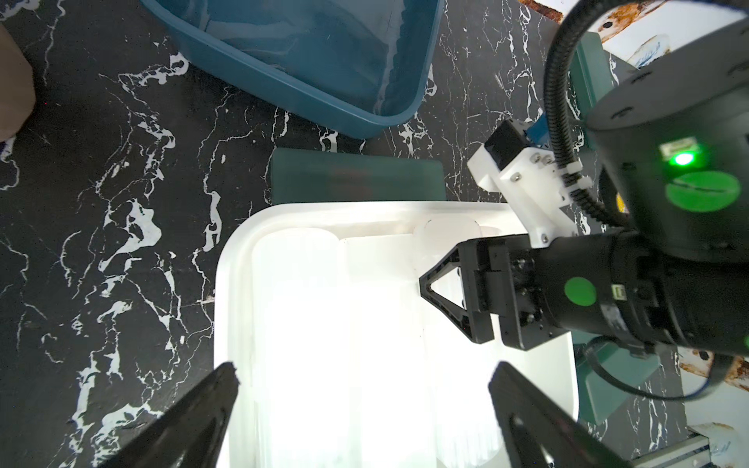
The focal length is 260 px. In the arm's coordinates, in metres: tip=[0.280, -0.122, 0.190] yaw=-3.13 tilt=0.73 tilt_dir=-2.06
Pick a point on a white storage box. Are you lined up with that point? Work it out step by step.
White storage box: at (362, 376)
Going straight down, the gripper lands at: (305, 319)
Gap right in the picture ≈ 0.064 m
Gap up in the picture ≈ -0.061 m
Picture right, in the arm's axes = (cos(yaw), sin(yaw)) = (cos(-3.13), sin(-3.13)) = (-1.000, -0.012)
Picture up, in the arm's axes = (-sin(yaw), cos(yaw)) = (0.012, -1.000)
Move = gap right × picture right + gap up × picture up = 0.064 × (-1.000, -0.012) + (-0.061) × (0.012, -1.000) = (-0.065, 0.060) m
New position = tip + move = (0.280, -0.122) + (-0.065, 0.060) = (0.215, -0.062) m
Length of the move = √((-0.065)² + 0.060²) = 0.088 m
Lined up (within 0.02 m)? 0.088 ≥ 0.02, so no
